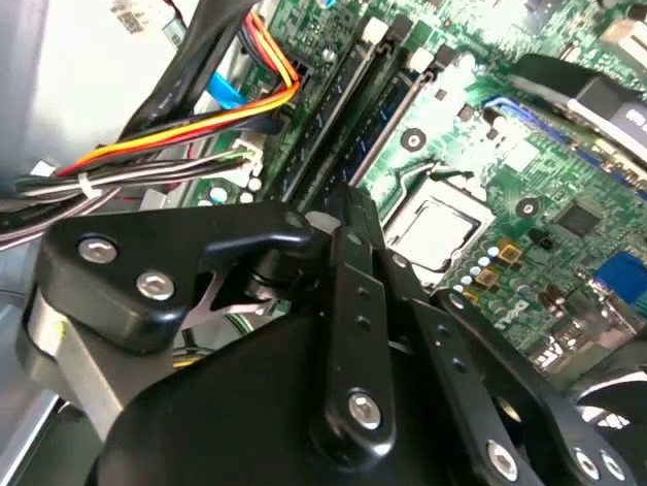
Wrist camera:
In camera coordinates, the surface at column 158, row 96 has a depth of 124 mm.
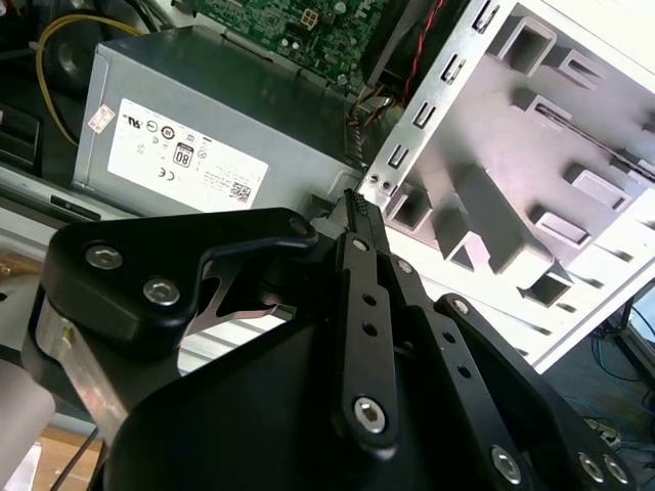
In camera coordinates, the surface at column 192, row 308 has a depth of 77 mm.
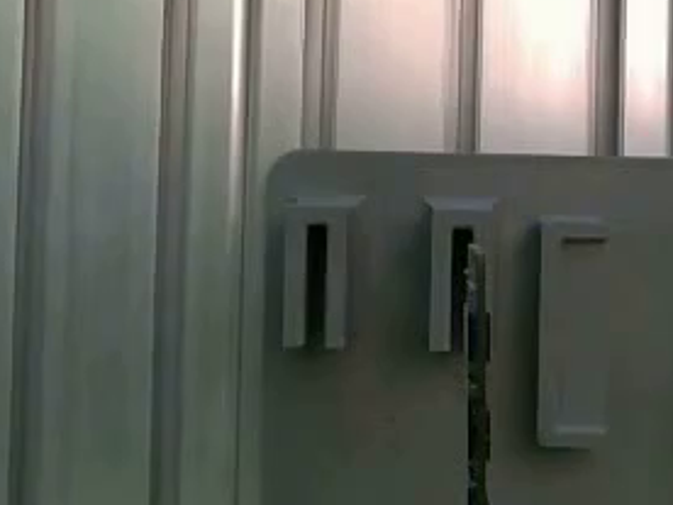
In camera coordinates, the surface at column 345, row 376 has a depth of 265 mm.
